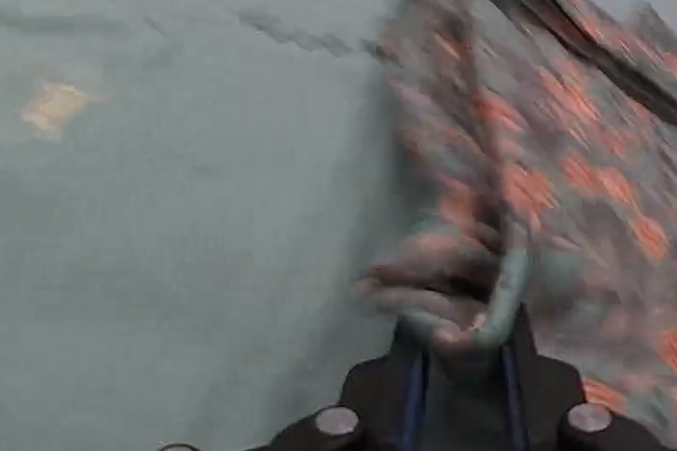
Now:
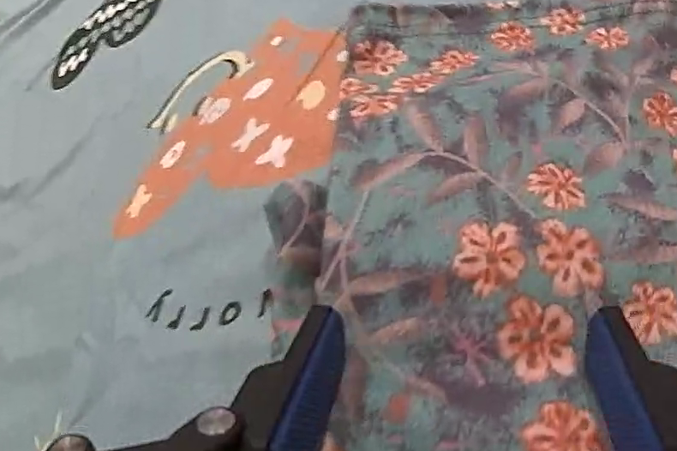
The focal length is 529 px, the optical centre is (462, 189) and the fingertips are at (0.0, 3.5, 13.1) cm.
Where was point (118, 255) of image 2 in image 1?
out of view
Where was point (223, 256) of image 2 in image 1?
[329, 10]
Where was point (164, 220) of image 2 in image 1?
out of view
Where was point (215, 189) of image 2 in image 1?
out of view
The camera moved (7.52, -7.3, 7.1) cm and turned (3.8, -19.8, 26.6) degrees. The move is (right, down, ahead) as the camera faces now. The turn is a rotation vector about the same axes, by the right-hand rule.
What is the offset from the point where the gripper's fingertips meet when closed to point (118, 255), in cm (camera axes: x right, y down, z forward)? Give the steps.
In image 1: out of view, so can't triangulate
Depth by eye: about 20.3 cm
Right of the camera: about -15.7 cm
Down from the camera: about 3.0 cm
Offset = (right, down, depth) - fingertips = (-15.7, 3.0, 20.3) - (0.0, 3.5, 13.1) = (-15.7, -0.5, 7.2) cm
Between the fingers? no
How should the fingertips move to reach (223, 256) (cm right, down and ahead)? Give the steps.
In image 1: (329, 10)
Lens distortion: noticeable, but triangulation still works here
Without the rotation = (329, 10) rotated by (-3.8, 19.8, -26.6) degrees = (455, 87)
Disparity in x = 455 - 223 = 232 px
Pixels from centre = 455 - 462 = -7 px
Depth = (focal length * move right - pixels from centre * move ahead) / disparity = (529 * 7.52 - (-7) * 7.1) / 232 = (3978.08 - (-49.7)) / 232 = 4027.78 / 232 = 17.4 cm
Right of the camera: about -8.6 cm
Down from the camera: about 2.4 cm
Offset = (right, down, depth) - fingertips = (-8.6, 2.4, 17.4) - (0.0, 3.5, 13.1) = (-8.6, -1.1, 4.3) cm
Between the fingers? no
